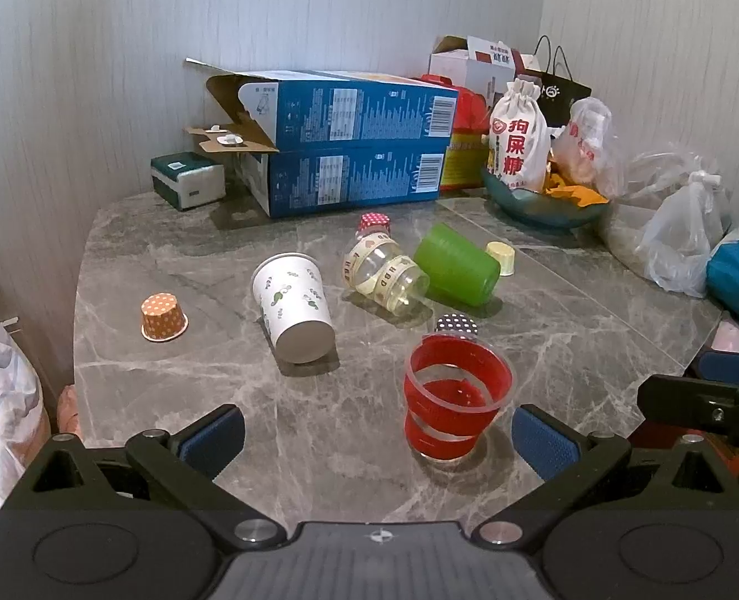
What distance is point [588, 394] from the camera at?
34.9 cm

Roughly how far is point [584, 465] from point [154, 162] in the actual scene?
77.0 cm

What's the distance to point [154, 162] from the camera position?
64.5 cm

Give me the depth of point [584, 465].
7.6 cm

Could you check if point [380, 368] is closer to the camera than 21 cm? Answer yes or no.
No

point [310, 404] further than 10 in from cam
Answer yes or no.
Yes

